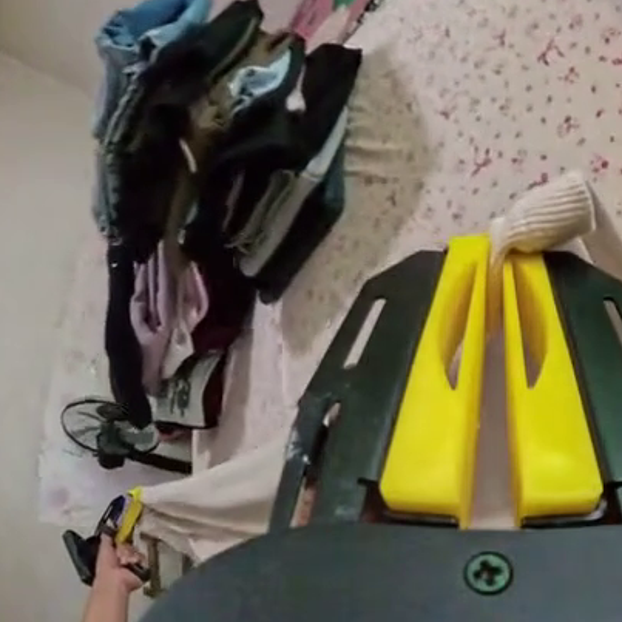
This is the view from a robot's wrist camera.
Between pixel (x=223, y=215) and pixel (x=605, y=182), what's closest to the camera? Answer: pixel (x=605, y=182)
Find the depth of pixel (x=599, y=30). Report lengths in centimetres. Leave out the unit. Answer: 20.8
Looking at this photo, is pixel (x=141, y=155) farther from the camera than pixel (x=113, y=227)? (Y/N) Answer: N
